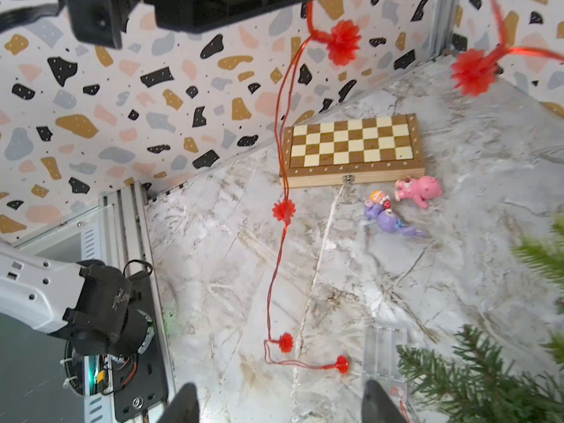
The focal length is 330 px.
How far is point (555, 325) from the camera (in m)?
0.39
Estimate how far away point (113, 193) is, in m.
0.69
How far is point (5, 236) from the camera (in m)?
0.66
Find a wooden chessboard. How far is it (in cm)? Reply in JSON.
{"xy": [352, 145], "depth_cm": 57.6}
